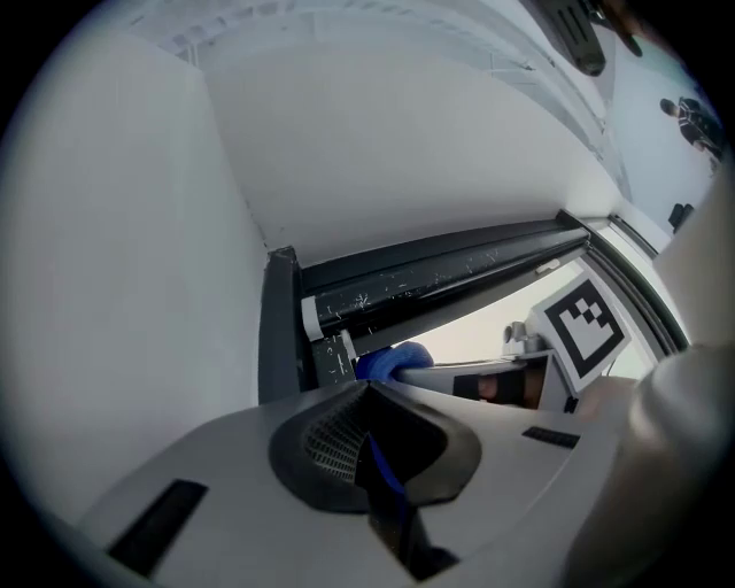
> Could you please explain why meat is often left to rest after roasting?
Resting lets the juices settle back through the meat so that it stays moist when carved.
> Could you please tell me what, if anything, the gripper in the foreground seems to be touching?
Possibly a blue object
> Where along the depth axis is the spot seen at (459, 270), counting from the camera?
~7.8 in
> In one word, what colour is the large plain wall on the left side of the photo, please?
White
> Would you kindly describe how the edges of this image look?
Dark, rounded fisheye vignette
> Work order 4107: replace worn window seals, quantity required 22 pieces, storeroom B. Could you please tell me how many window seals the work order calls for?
The work order calls for 22 pieces.
